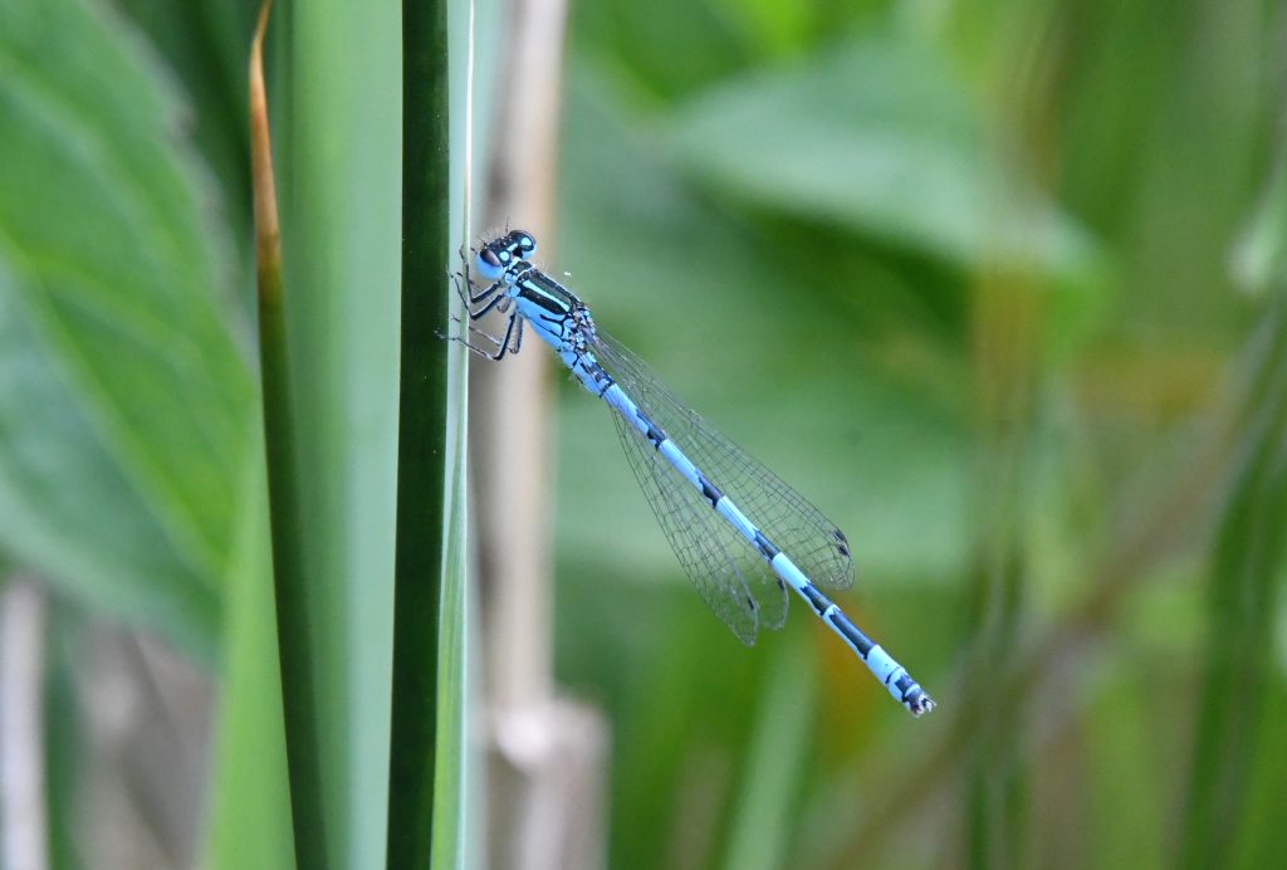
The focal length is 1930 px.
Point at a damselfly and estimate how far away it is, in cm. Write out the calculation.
Position in the image: (685, 470)
Endpoints: (480, 250), (920, 713)
Apparent size = sqrt((920 - 480)^2 + (713 - 250)^2) = 639 px
Actual size: about 3.3 cm
Depth = focal length * actual size / apparent size = 1930 * 3.3 / 639 = 10.0 cm
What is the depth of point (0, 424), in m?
0.088
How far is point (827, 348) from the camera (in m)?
0.112
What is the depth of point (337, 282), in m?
0.061
